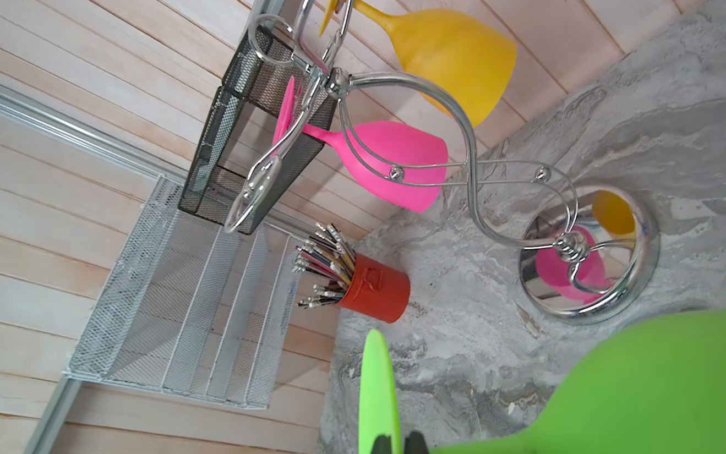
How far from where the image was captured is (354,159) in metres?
0.37

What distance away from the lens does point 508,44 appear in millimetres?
334

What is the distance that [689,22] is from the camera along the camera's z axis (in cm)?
37.1

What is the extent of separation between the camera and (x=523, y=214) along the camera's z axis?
47.7cm

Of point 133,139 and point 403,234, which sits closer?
point 403,234

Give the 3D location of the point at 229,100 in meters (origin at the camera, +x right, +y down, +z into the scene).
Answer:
(-0.153, -0.136, 0.454)

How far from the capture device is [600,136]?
0.42m

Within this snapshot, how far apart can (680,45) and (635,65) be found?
4.5cm

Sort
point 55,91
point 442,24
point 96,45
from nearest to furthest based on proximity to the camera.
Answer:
point 442,24, point 96,45, point 55,91

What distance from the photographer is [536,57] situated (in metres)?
0.49

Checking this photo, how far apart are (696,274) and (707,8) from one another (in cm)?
27.2

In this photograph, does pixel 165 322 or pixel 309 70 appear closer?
pixel 309 70

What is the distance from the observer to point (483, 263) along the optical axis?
20.10 inches

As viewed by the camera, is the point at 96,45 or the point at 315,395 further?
the point at 315,395

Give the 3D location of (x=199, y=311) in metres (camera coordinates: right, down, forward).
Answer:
(-0.287, 0.143, 0.685)

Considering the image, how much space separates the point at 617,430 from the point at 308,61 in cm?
24.8

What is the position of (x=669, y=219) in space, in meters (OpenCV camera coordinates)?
(0.284, -0.006, 0.316)

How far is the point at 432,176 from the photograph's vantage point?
1.227 ft

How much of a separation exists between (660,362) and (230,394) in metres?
0.69

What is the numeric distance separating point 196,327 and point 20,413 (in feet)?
0.88

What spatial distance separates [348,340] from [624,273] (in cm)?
57.0

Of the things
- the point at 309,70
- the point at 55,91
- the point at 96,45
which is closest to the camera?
the point at 309,70

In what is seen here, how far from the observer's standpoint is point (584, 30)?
446 millimetres
